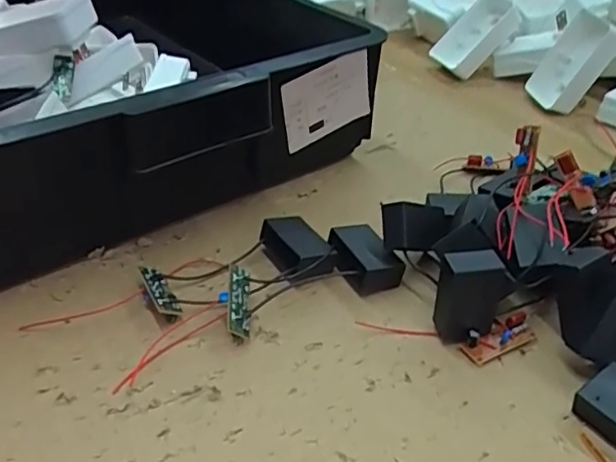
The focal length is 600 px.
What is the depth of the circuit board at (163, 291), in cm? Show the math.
Edge pixels: (144, 266), (173, 315)
Physical size ≈ 3.4 cm
Apparent size = sqrt((173 - 144)^2 + (315 - 266)^2) = 57 px
Distance from the camera = focal length * physical size / apparent size = 600 * 3.4 / 57 = 35.8 cm
